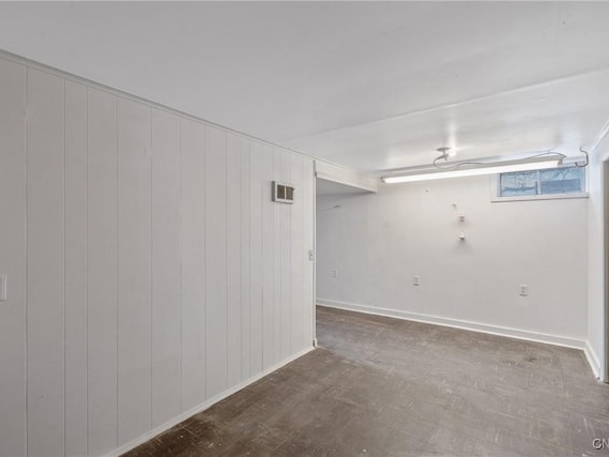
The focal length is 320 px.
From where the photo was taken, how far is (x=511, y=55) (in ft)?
5.14

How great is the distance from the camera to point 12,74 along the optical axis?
150 centimetres

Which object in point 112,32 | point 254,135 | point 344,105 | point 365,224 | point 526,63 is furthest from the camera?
point 365,224

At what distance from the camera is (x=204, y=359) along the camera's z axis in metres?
2.46

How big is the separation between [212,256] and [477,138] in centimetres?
263

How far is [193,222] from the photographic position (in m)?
2.38

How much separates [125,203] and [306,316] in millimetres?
2399

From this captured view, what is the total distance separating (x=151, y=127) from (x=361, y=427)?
2.54 m

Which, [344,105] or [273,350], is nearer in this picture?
[344,105]

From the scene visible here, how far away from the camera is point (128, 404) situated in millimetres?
1977

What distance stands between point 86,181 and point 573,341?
204 inches

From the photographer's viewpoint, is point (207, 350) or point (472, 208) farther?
point (472, 208)

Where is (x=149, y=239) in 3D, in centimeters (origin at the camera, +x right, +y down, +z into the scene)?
(-104, 7, 209)

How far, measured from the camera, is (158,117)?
2.15 m

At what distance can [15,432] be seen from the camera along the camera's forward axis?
1.51 m

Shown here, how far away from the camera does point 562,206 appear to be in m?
3.94

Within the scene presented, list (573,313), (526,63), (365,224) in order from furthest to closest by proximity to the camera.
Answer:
1. (365,224)
2. (573,313)
3. (526,63)

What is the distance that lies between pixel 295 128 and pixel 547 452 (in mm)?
2821

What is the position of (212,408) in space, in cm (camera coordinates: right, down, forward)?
(-72, 141, 246)

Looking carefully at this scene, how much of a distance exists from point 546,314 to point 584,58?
3.47 meters

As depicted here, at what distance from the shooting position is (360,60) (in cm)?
159

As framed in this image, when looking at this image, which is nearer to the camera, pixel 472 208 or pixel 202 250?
pixel 202 250

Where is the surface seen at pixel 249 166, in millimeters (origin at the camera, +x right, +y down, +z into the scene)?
(-505, -568, 2893)
